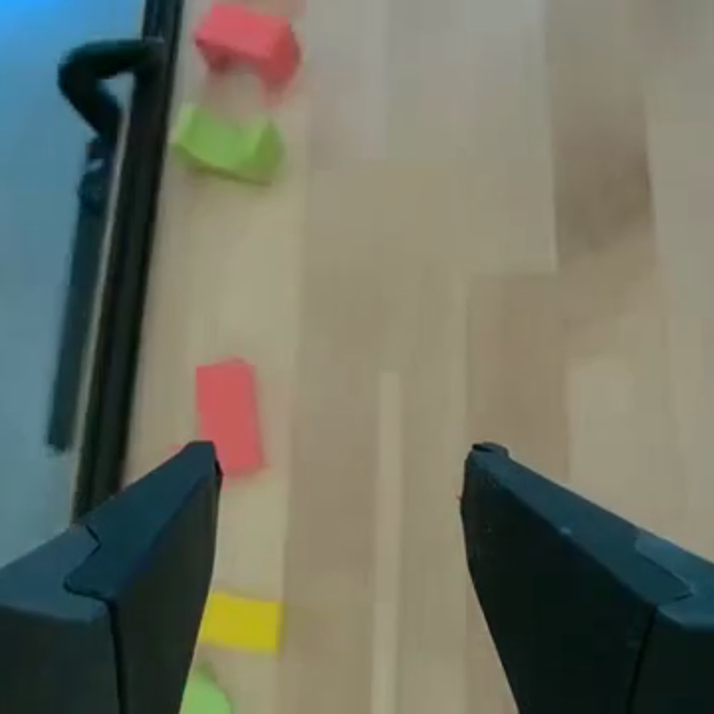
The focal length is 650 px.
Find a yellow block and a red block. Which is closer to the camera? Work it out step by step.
Yellow block: pixel (235, 625), depth ≈ 32.6 cm
Red block: pixel (227, 415), depth ≈ 36.0 cm
Compare the depths: 32.6 < 36.0
Closer: yellow block
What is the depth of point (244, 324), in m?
0.384
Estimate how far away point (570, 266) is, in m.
0.338
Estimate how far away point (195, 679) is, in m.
0.325
